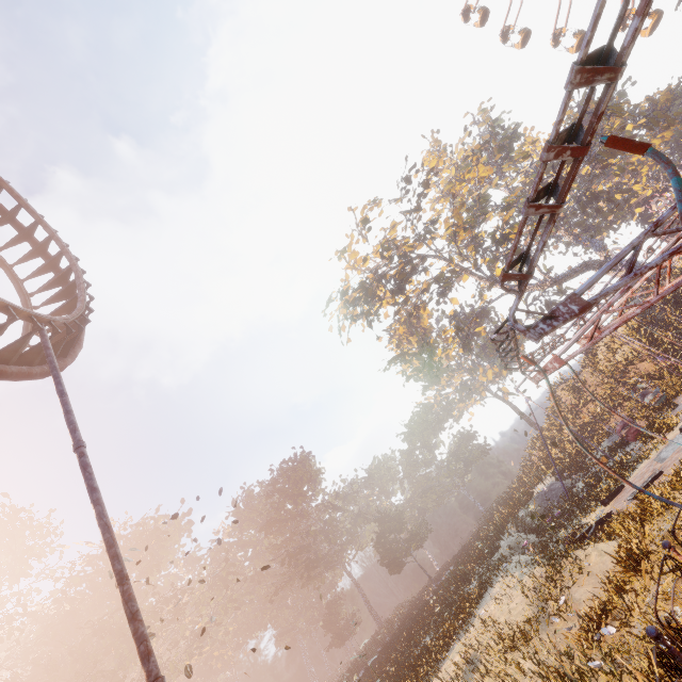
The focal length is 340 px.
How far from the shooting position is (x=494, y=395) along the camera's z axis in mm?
56594

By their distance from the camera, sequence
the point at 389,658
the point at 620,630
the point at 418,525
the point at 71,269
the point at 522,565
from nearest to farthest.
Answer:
the point at 620,630 → the point at 71,269 → the point at 522,565 → the point at 389,658 → the point at 418,525

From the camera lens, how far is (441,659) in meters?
12.5

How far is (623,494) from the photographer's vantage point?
44.2ft

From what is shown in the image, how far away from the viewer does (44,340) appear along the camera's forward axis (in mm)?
7883

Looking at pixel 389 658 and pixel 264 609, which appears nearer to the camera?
pixel 389 658

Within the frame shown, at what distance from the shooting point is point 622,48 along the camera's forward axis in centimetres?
133

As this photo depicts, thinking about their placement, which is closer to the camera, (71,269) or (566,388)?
(71,269)

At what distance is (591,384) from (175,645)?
5695 centimetres

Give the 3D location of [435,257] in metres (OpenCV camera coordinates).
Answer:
(9.43, -8.36, 34.09)

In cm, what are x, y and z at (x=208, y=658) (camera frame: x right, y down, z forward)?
(-2111, 5044, 5425)

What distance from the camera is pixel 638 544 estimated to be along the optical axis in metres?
7.88

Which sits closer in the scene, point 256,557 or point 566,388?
point 566,388

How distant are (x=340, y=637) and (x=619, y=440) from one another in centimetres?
4879

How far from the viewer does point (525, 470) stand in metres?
33.9

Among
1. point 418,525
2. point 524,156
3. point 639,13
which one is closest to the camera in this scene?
point 639,13

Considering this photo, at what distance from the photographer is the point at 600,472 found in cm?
1867

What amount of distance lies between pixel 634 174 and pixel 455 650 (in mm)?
63402

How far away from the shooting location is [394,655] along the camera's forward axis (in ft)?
70.4

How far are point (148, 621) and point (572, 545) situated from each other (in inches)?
1884

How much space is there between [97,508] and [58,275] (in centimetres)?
1164

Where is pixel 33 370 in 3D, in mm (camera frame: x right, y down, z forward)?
(-7558, 720, 8383)

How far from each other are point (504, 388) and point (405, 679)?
1057 inches
